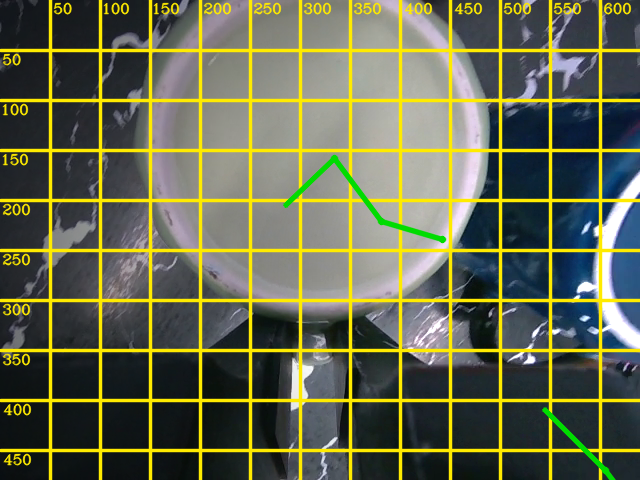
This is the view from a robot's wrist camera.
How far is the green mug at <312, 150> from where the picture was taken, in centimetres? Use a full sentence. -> Looking through the camera, the green mug at <312, 150> is about 8.6 cm away.
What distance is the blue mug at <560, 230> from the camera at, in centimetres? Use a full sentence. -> The z-distance from the camera to the blue mug at <560, 230> is 10.8 cm.
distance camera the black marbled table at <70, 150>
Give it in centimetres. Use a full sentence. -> The black marbled table at <70, 150> is at a depth of 16.1 cm.
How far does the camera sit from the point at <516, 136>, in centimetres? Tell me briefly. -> The point at <516, 136> sits 14.3 cm from the camera.
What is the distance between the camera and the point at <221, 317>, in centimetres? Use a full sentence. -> Relative to the camera, the point at <221, 317> sits at a depth of 18.7 cm.
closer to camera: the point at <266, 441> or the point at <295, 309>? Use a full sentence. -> Checking the point at <266, 441> against the point at <295, 309>, the one with less depth is the point at <266, 441>.
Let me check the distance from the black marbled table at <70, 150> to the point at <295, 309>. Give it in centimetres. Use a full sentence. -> The actual distance between the black marbled table at <70, 150> and the point at <295, 309> is close to 13.2 cm.
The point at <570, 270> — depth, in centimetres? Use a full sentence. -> Seen from the camera, the point at <570, 270> lies at a depth of 10.7 cm.
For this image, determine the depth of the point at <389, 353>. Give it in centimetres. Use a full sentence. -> The distance between the lens and the point at <389, 353> is 8.3 cm.
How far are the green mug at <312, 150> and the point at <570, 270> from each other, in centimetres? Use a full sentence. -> A string stretched from the green mug at <312, 150> to the point at <570, 270> would measure 7.9 cm.
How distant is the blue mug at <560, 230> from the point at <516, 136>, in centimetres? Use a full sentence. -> distance from the point at <516, 136> to the blue mug at <560, 230> is roughly 5.1 cm
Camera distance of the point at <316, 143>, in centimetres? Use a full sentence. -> The distance from the camera to the point at <316, 143> is 8.6 cm.
